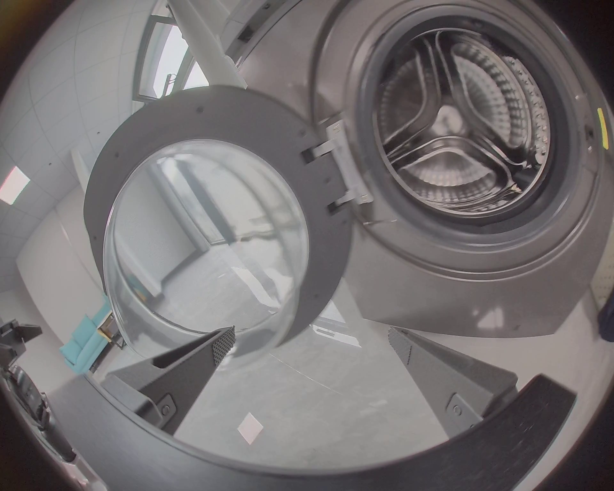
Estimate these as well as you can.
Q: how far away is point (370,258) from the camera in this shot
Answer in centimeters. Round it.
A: 33 cm or so.
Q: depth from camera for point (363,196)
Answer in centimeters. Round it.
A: It's 26 cm away.
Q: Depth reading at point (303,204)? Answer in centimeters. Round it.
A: Close to 22 cm.
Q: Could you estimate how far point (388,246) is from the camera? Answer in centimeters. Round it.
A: Maybe 29 cm.
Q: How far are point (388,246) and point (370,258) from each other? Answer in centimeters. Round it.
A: Approximately 5 cm.
